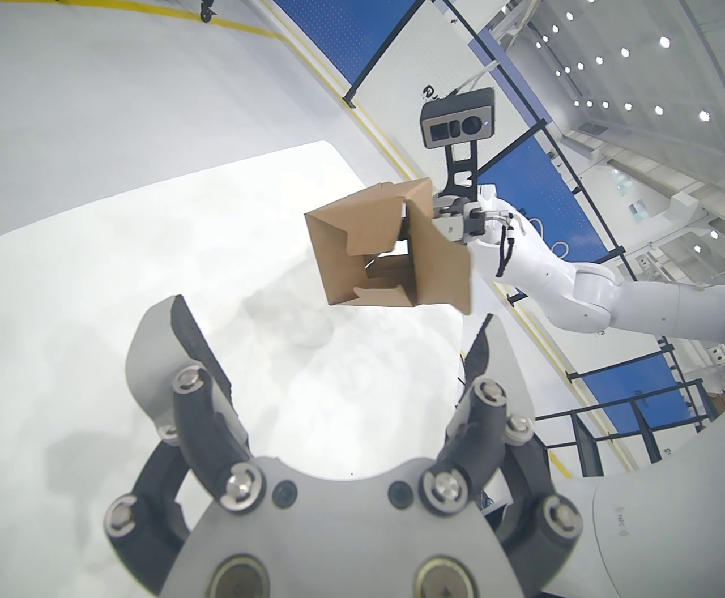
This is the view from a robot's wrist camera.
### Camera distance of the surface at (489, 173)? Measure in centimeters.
259.3 centimeters

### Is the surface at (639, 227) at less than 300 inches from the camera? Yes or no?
yes

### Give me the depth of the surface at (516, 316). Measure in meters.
3.108 meters

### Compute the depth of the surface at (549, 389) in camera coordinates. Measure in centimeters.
270.4 centimeters

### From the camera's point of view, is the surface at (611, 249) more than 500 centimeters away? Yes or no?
no

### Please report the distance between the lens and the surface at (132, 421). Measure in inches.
8.2 inches

